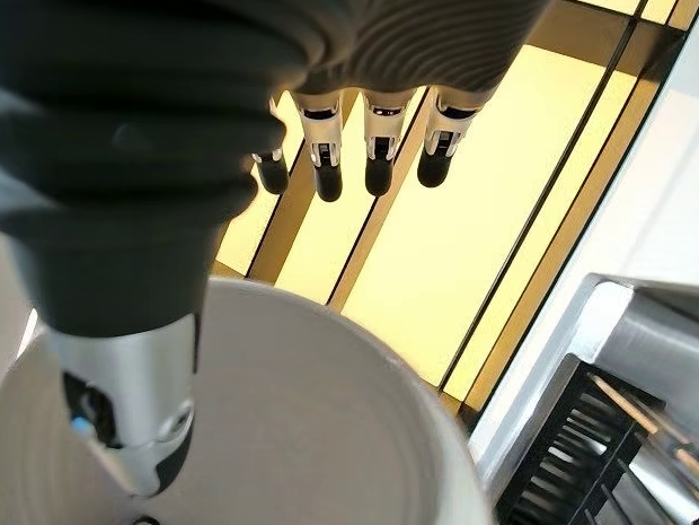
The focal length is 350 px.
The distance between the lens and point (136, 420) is 7 centimetres.
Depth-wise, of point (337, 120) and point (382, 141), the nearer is point (337, 120).
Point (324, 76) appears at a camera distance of 9 centimetres.
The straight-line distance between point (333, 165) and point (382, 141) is 3 centimetres.
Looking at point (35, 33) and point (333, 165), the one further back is point (333, 165).
